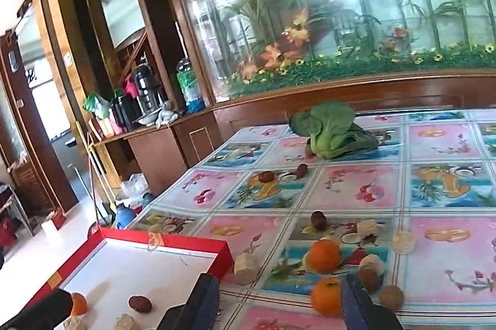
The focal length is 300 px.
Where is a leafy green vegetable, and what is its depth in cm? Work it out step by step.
Location: (330, 126)
Opposite edges: (326, 101), (338, 155)
Size in the image = √((338 - 326)² + (155 - 101)²) = 55 px
Actual size ≈ 10.1 cm
Depth = focal length × actual size / size in the image = 300 × 10.1 / 55 = 55.1 cm
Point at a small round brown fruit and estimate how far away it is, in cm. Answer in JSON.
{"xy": [392, 298], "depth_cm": 23.4}
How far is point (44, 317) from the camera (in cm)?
10.9
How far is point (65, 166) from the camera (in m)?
3.501
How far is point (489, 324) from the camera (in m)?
0.191
